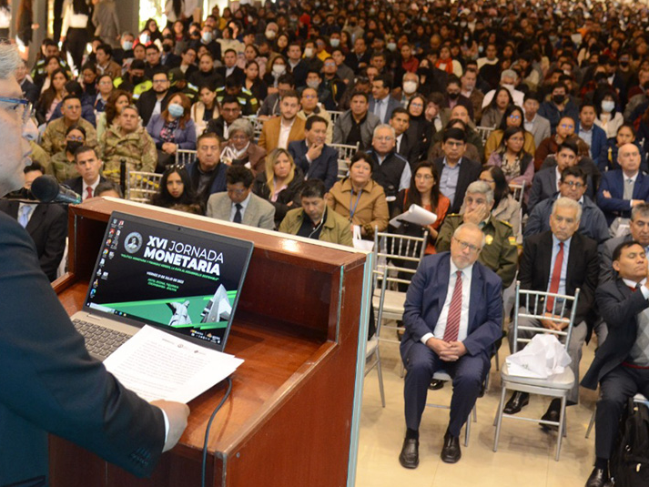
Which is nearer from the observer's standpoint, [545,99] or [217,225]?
[217,225]

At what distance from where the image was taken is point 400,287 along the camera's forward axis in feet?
21.9

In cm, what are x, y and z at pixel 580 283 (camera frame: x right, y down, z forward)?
(149, 23, 612)

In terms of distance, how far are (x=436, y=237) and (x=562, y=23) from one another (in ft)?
64.2

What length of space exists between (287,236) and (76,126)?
651 cm

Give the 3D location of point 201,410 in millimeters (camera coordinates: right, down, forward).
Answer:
(-241, 330, 1992)

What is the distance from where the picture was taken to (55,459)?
7.87 ft

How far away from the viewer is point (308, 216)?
6.14m

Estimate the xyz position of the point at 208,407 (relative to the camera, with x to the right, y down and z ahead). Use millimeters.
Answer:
(-229, 325, 2007)

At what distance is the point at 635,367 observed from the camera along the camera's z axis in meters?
5.16

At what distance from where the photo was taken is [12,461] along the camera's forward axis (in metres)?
1.56

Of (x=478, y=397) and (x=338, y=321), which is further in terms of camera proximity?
(x=478, y=397)

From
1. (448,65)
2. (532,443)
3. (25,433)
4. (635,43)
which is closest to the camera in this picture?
(25,433)

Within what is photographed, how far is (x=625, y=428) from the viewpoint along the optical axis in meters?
4.93

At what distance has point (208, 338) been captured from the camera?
2.23 metres

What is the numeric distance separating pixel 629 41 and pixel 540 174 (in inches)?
560

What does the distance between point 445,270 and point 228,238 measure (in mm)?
3167

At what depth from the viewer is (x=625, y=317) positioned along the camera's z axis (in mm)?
5059

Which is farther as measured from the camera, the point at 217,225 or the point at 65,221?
the point at 65,221

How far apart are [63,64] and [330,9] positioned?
35.6 feet

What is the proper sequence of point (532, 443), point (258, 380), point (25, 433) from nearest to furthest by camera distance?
point (25, 433) → point (258, 380) → point (532, 443)

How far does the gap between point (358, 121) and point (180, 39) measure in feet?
27.9

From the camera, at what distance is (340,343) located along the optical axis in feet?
7.52
